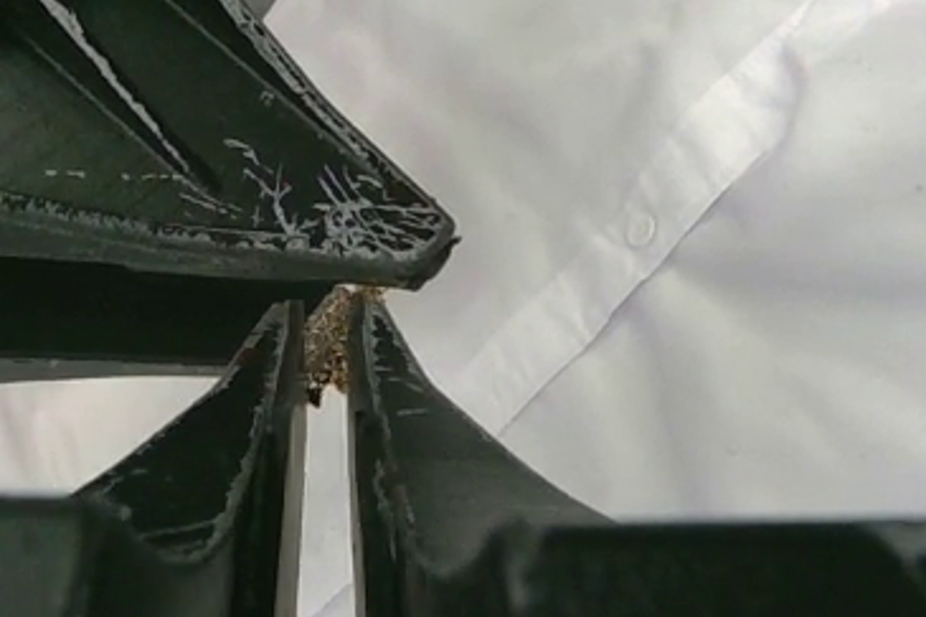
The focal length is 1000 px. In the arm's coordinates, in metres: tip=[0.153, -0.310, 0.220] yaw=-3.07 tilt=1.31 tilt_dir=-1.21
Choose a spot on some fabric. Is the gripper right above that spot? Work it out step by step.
Fabric: pixel (777, 153)
Going straight down, the gripper lands at: (841, 410)
Gap right in the image ≈ -0.004 m
Gap up in the image ≈ 0.078 m
Image right, in the arm's axes = (cos(yaw), sin(yaw)) = (cos(-3.07), sin(-3.07)) = (-0.997, -0.072)
Image up, in the arm's axes = (-sin(yaw), cos(yaw)) = (0.072, -0.997)
Move = gap right * image right + gap up * image up = -0.004 * (-0.997, -0.072) + 0.078 * (0.072, -0.997) = (0.010, -0.077) m
Goal = tip + move = (0.153, -0.310) + (0.010, -0.077) = (0.163, -0.387) m
Length of the move = sqrt(0.010^2 + (-0.077)^2) = 0.078 m
Lined up (within 0.02 m)? 0.078 >= 0.02, so no
